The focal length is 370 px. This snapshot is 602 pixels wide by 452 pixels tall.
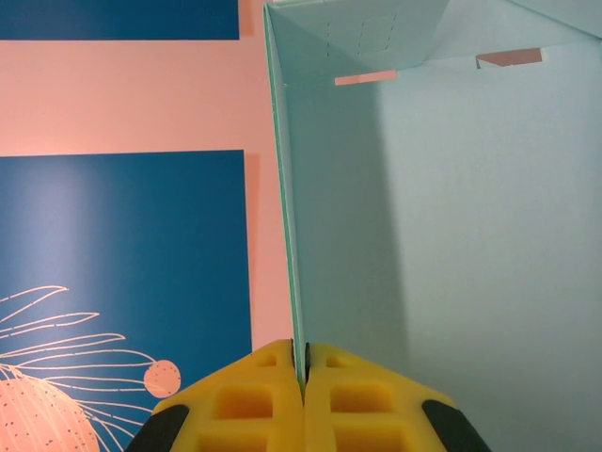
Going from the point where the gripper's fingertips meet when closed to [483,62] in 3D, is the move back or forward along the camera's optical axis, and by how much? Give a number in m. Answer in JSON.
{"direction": "forward", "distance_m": 0.040}

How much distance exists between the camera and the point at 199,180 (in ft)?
1.261

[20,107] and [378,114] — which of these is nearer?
[378,114]

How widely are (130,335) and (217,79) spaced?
0.917ft

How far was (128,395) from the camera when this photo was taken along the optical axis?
14.06 inches

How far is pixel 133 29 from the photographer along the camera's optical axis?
396 mm

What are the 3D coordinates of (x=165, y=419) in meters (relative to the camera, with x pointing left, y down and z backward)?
(0.022, 0.032, -0.060)

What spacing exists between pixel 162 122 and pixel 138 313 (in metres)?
0.197

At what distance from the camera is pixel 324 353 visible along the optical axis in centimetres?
8.3

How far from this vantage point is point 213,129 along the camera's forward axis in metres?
0.391

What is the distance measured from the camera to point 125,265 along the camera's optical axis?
370 millimetres

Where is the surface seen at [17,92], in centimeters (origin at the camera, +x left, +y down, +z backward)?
(29.4, -13.7, -37.9)

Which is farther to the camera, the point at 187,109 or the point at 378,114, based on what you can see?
the point at 187,109

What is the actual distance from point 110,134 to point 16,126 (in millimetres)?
94

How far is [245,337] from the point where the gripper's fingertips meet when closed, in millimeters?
294

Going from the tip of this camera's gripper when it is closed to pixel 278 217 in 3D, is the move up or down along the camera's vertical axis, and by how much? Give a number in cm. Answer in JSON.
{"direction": "up", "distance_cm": 4.4}

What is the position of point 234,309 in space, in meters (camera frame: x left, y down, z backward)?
(0.067, 0.085, -0.373)

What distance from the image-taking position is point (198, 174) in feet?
1.262

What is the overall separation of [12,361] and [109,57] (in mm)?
320

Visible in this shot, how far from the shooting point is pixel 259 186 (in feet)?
1.272

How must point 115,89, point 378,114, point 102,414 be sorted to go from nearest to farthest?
point 378,114 < point 102,414 < point 115,89

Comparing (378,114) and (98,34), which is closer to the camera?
(378,114)

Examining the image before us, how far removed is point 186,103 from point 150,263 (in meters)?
0.172

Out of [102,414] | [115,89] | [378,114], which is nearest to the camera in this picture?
[378,114]

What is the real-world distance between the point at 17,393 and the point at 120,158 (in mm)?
246

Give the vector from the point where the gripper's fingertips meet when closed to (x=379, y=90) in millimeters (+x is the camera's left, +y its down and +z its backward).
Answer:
(-27, -84, -41)

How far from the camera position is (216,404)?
0.216 feet
